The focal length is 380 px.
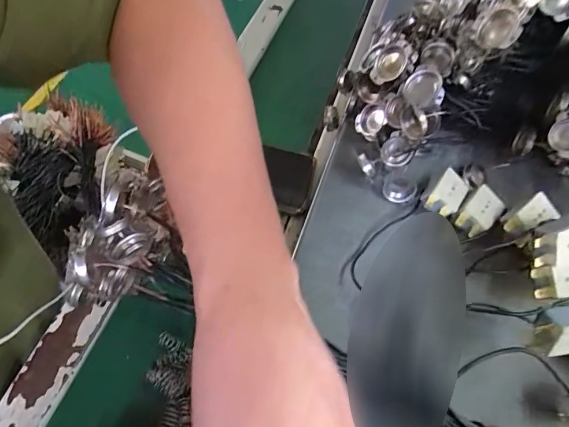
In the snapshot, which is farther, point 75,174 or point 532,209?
point 75,174

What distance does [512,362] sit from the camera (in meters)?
0.300

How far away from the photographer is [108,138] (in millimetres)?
821

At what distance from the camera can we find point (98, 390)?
287 millimetres

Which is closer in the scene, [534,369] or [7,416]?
[7,416]

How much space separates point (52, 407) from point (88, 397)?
0.104ft

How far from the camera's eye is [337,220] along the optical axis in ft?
1.188

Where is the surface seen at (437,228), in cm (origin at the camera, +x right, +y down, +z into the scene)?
(13.1, 1.5, 34.9)

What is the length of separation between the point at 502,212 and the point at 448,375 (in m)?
0.150

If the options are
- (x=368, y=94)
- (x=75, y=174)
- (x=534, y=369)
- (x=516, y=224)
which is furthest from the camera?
(x=75, y=174)

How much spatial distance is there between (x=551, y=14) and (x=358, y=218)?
0.771ft

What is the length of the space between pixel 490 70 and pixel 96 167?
69.0cm

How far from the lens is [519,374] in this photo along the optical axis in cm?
30.0

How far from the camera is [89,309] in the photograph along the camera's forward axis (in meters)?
0.301

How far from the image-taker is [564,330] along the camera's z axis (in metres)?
0.246

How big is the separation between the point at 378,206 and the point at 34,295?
31.7 centimetres

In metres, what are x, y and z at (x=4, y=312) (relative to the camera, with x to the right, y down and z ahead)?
(-0.223, 0.079, 0.275)

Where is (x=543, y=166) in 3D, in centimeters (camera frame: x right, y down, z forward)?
(25.3, -4.4, 41.1)

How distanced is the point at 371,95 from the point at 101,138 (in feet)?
2.030

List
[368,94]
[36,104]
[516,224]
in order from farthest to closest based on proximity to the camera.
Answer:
[36,104] → [368,94] → [516,224]

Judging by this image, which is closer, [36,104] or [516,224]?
[516,224]

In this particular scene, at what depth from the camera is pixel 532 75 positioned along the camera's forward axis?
0.414 meters

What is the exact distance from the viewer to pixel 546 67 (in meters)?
0.405
